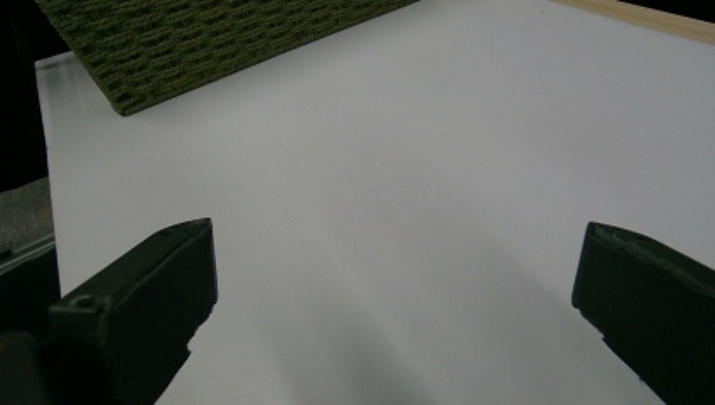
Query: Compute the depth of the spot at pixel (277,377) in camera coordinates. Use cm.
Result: 16.5
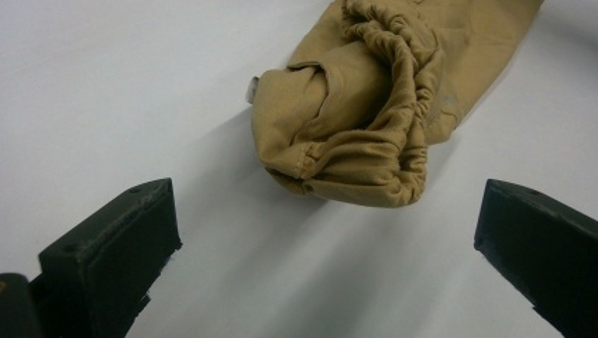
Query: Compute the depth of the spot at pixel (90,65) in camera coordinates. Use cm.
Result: 17.6
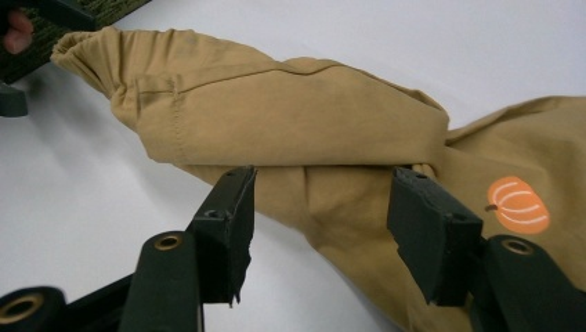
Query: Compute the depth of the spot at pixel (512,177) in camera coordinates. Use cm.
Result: 14.6
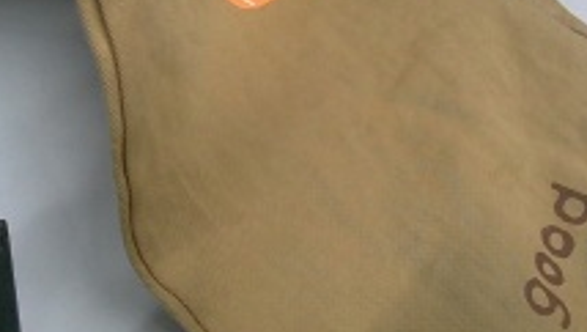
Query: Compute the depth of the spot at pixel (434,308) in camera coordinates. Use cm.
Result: 13.8
